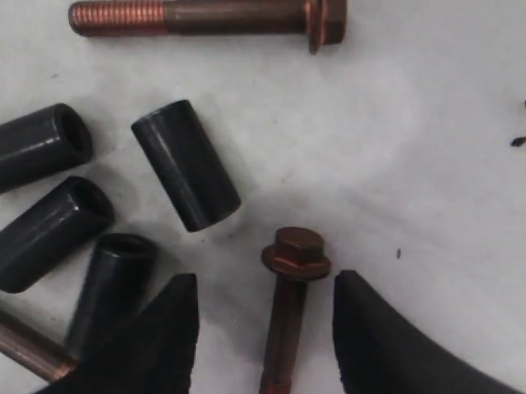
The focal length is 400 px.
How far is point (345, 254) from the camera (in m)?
0.135
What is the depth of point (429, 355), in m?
0.075
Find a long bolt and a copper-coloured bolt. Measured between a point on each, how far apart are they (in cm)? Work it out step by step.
Long bolt: pixel (206, 16), depth ≈ 11.2 cm
Copper-coloured bolt: pixel (289, 312), depth ≈ 12.6 cm
Gap in the image plane ≈ 9.0 cm
Depth gap = 12.6 - 11.2 = 1.4 cm
Total distance = √(gap in the image plane² + depth gap²) = √(9.0² + 1.4²) = 9.1 cm
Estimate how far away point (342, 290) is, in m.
0.107
